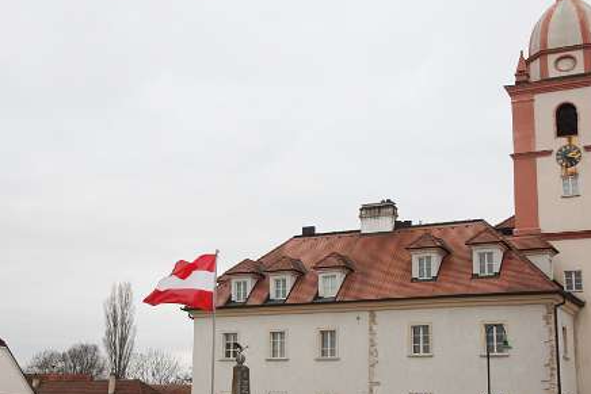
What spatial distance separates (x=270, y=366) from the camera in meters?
41.7

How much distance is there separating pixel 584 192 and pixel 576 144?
2534 millimetres

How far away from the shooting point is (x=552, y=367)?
3600 cm

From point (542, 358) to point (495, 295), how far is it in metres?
3.17

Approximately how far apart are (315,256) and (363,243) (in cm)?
263

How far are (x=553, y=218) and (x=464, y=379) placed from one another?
10260 mm

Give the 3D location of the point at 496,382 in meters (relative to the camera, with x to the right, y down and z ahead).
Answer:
(8.39, 7.78, 36.88)

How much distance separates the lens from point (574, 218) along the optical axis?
42.7 meters

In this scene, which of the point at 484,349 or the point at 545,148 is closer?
the point at 484,349

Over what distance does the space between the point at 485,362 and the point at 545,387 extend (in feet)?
8.58

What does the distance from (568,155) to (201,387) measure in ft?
70.4

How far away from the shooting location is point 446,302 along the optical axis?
38.5m

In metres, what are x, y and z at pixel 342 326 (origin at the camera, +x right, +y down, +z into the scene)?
(2.17, 6.07, 40.70)

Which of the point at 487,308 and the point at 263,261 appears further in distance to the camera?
the point at 263,261

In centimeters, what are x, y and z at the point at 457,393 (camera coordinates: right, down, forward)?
(688, 838, 3742)

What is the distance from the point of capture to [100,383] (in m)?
61.5

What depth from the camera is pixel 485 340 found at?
1469 inches

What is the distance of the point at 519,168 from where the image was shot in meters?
44.7

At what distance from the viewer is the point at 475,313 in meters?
38.0

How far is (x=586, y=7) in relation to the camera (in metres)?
46.2
